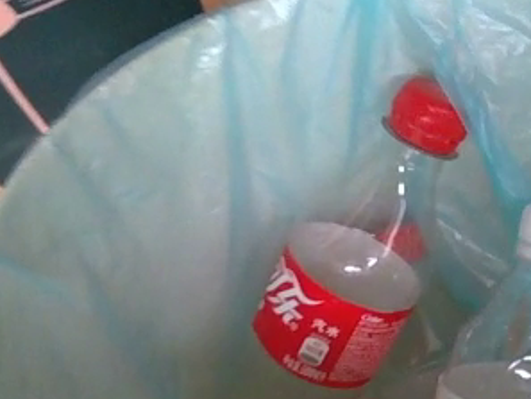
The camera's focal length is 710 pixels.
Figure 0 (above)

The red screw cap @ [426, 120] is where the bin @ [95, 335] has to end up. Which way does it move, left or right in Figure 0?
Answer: right
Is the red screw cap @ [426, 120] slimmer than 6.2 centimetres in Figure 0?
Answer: yes
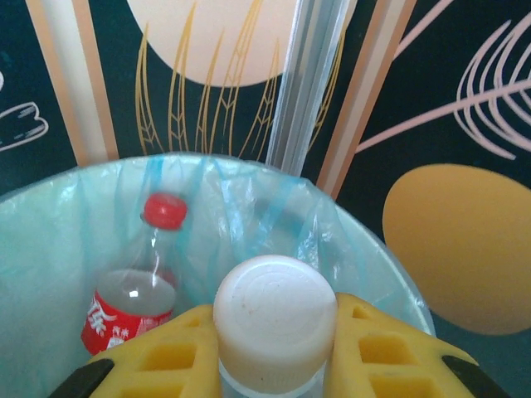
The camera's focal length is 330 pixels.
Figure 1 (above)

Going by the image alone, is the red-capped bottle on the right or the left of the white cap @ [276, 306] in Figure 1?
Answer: left
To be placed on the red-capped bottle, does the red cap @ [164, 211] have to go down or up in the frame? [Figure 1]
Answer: down
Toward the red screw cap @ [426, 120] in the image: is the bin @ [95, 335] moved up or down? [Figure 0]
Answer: up
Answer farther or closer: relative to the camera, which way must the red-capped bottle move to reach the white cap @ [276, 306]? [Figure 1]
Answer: closer
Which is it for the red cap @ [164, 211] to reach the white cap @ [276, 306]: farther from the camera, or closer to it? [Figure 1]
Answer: closer
